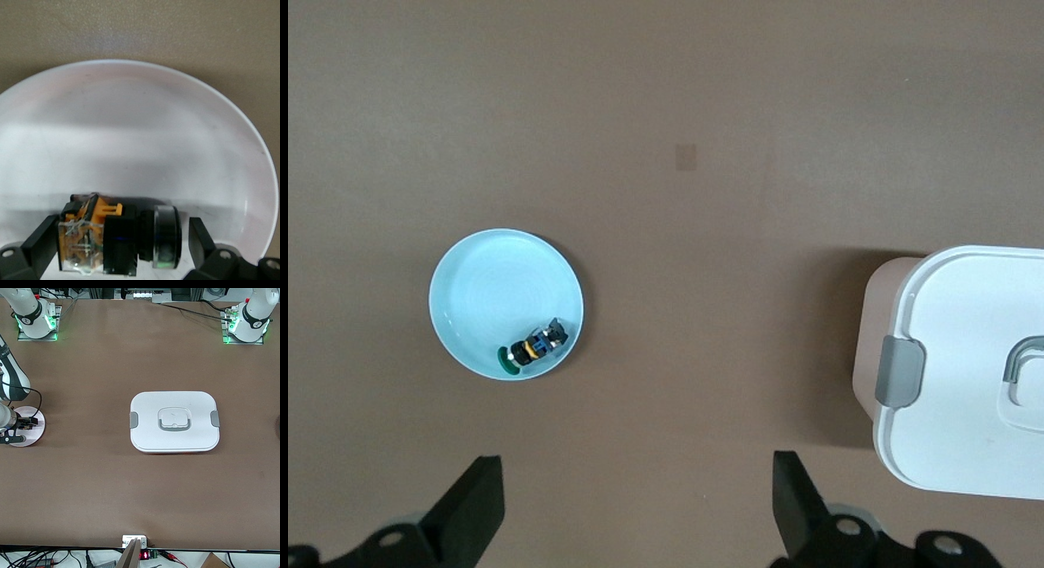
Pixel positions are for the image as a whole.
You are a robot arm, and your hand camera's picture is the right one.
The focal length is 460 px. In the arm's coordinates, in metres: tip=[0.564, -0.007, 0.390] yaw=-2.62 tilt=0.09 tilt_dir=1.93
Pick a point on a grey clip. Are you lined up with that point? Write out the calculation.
Grey clip: at (900, 370)
Going straight down, the gripper lands at: (665, 281)
Gap right in the image ≈ 0.215 m
Gap up in the image ≈ -0.061 m
Image right, in the arm's axes = (cos(yaw), sin(yaw)) = (cos(-2.62), sin(-2.62)) = (-0.867, -0.498)
Image up, in the arm's axes = (-sin(yaw), cos(yaw)) = (0.498, -0.867)
Move = gap right * image right + gap up * image up = 0.215 * (-0.867, -0.498) + (-0.061) * (0.498, -0.867) = (-0.217, -0.054) m
Goal = tip + move = (0.564, -0.007) + (-0.217, -0.054) = (0.347, -0.061) m
Distance to move = sqrt((-0.217)^2 + (-0.054)^2) = 0.224 m
Lined up (within 0.02 m)? 0.224 >= 0.02, so no
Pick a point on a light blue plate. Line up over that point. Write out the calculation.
Light blue plate: at (491, 277)
Going straight down, the gripper lands at: (665, 281)
Gap right in the image ≈ -0.211 m
Gap up in the image ≈ 0.010 m
Image right, in the arm's axes = (cos(yaw), sin(yaw)) = (cos(-2.62), sin(-2.62)) = (-0.867, -0.498)
Image up, in the arm's axes = (-sin(yaw), cos(yaw)) = (0.498, -0.867)
Move = gap right * image right + gap up * image up = -0.211 * (-0.867, -0.498) + 0.010 * (0.498, -0.867) = (0.188, 0.096) m
Goal = tip + move = (0.564, -0.007) + (0.188, 0.096) = (0.752, 0.089) m
Distance to move = sqrt(0.188^2 + 0.096^2) = 0.211 m
Lined up before moving (within 0.02 m)? 0.211 >= 0.02, so no
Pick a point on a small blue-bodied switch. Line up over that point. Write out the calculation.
Small blue-bodied switch: at (538, 345)
Going straight down, the gripper lands at: (665, 281)
Gap right in the image ≈ -0.148 m
Gap up in the image ≈ -0.065 m
Image right, in the arm's axes = (cos(yaw), sin(yaw)) = (cos(-2.62), sin(-2.62)) = (-0.867, -0.498)
Image up, in the arm's axes = (-sin(yaw), cos(yaw)) = (0.498, -0.867)
Move = gap right * image right + gap up * image up = -0.148 * (-0.867, -0.498) + (-0.065) * (0.498, -0.867) = (0.096, 0.130) m
Goal = tip + move = (0.564, -0.007) + (0.096, 0.130) = (0.660, 0.123) m
Distance to move = sqrt(0.096^2 + 0.130^2) = 0.162 m
Lined up before moving (within 0.02 m)? 0.162 >= 0.02, so no
